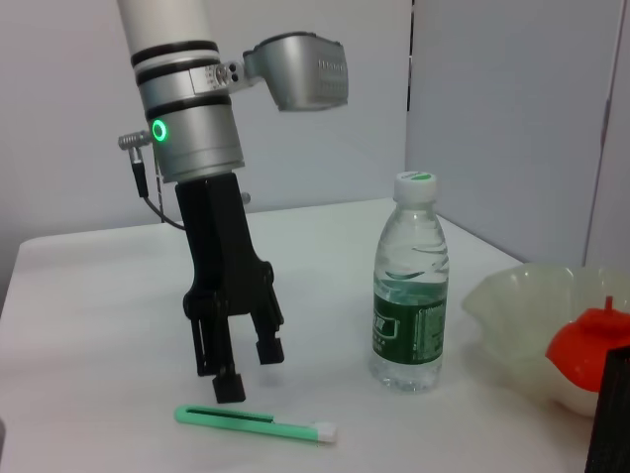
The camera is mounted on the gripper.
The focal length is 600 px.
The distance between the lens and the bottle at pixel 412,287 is 47 cm.
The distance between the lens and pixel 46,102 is 83 cm.
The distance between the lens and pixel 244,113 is 92 cm.
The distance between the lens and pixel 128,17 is 37 cm.
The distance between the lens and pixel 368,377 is 53 cm.
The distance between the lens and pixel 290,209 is 98 cm.
